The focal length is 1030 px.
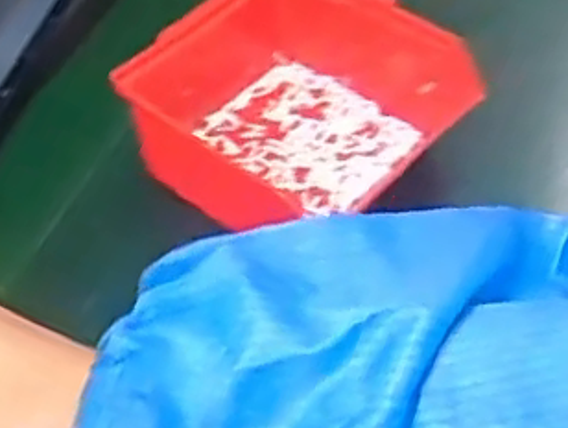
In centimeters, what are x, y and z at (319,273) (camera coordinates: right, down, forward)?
(1.4, 2.3, 40.3)

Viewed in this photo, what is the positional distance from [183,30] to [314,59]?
0.08 metres

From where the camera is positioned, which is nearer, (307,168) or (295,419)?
(295,419)

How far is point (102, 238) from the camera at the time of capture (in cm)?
52.0

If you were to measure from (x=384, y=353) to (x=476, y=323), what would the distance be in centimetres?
4.3

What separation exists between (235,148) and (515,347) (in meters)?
0.20

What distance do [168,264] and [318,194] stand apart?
115mm

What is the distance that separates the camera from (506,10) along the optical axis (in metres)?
0.61

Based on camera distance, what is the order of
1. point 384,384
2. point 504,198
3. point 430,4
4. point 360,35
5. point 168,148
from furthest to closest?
1. point 504,198
2. point 430,4
3. point 360,35
4. point 168,148
5. point 384,384

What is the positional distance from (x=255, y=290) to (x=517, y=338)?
0.10 m

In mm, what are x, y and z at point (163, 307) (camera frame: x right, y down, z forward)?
(-45, 35, 392)

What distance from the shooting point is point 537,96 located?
63.5 centimetres

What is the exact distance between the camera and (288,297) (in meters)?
0.39

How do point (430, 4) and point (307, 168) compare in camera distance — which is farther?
point (430, 4)

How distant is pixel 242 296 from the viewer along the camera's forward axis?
382 millimetres

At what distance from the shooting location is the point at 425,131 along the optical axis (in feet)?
1.69

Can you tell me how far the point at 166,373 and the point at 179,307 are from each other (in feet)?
0.09

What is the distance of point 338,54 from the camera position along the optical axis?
1.750 feet

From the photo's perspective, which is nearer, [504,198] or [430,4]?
[430,4]

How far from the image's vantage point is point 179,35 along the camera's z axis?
1.644 feet

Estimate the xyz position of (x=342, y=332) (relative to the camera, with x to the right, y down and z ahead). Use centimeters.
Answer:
(2.1, 4.2, 37.1)

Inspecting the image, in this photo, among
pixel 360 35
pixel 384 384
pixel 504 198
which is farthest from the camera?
pixel 504 198

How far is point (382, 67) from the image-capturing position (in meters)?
0.52
